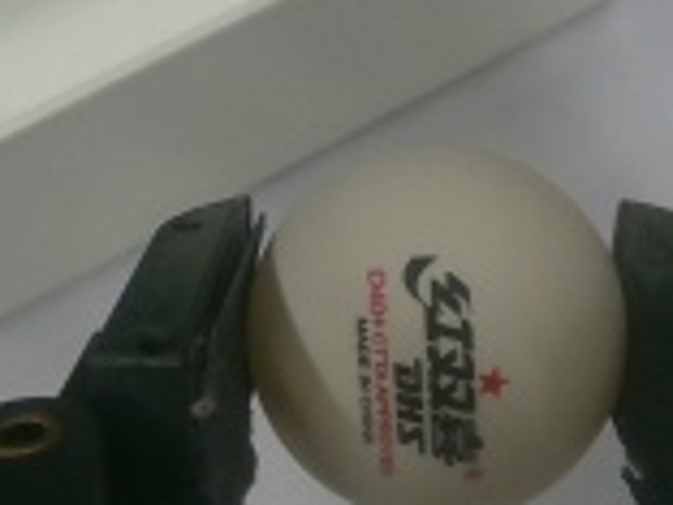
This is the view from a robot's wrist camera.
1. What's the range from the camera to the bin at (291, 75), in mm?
226 millimeters
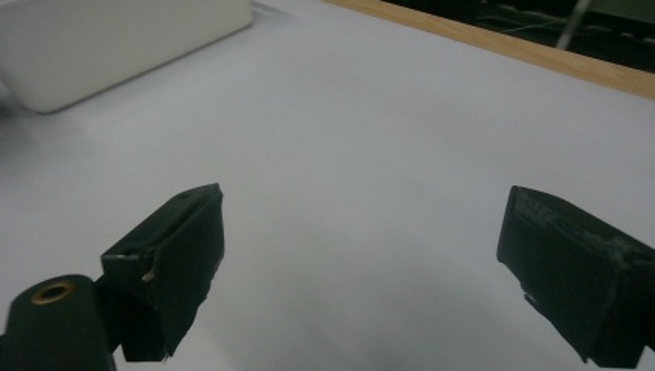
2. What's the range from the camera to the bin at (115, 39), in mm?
319 millimeters
